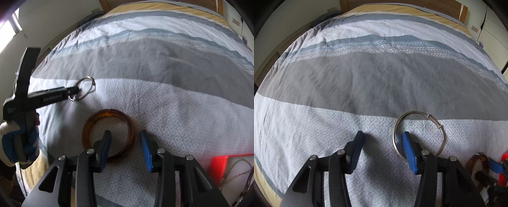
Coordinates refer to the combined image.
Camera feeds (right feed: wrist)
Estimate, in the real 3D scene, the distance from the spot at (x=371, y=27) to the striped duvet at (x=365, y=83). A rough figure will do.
32 centimeters

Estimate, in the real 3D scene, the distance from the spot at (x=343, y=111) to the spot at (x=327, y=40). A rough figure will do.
32 centimeters

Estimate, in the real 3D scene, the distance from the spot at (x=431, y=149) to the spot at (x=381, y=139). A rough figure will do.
6 centimeters

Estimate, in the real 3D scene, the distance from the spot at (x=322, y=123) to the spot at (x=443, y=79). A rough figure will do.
21 centimeters

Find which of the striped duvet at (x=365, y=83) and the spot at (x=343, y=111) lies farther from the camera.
the striped duvet at (x=365, y=83)

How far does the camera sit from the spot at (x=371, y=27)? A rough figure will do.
29 centimeters

